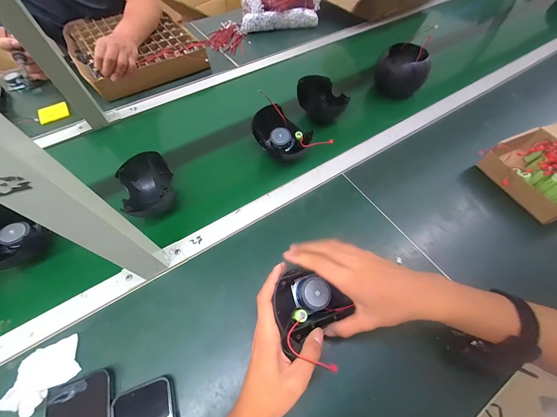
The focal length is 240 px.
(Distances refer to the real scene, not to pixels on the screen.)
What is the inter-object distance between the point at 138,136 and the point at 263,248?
58.1cm

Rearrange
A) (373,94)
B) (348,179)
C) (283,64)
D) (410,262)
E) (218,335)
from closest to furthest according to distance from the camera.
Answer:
(218,335), (410,262), (348,179), (373,94), (283,64)

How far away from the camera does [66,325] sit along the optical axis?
14.32 inches

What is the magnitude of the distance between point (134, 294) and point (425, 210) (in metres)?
0.537

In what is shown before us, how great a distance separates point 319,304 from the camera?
32.9 cm

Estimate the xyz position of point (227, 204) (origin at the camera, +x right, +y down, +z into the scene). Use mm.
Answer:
(-140, -12, 668)

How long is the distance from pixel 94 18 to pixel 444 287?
1.225 m

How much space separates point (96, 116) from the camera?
1.906ft

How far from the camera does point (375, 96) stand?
71.3 cm

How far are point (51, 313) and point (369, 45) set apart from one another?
119.2 cm

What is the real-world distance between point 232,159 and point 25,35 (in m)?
0.429

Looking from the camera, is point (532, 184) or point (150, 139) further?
point (150, 139)

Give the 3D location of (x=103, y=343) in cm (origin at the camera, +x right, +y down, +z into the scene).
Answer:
(-25.8, 19.9, 35.4)

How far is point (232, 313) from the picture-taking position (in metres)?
0.383

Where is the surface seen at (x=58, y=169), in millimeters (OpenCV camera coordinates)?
(-204, -36, 223)

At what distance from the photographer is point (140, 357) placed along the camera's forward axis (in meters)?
0.344

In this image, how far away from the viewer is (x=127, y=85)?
625mm

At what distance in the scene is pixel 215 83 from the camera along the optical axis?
2.420 ft

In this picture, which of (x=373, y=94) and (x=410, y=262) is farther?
(x=373, y=94)

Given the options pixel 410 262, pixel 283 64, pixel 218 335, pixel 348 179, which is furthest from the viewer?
pixel 283 64

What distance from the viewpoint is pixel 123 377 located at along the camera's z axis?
329 millimetres

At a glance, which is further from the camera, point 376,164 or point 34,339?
point 376,164

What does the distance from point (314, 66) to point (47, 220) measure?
43.79 inches
